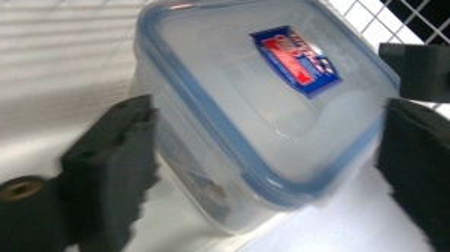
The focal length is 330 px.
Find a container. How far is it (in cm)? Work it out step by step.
Position in the image: (269, 84)
Endpoints: (172, 0), (335, 184)
Apparent size = sqrt((335 - 172)^2 + (184 - 0)^2) = 246 px
Real size: about 9.3 cm
Distance = focal length * real size / apparent size = 330 * 9.3 / 246 = 12.5 cm
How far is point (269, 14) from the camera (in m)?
0.158
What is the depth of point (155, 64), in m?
0.110
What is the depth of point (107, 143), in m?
0.070
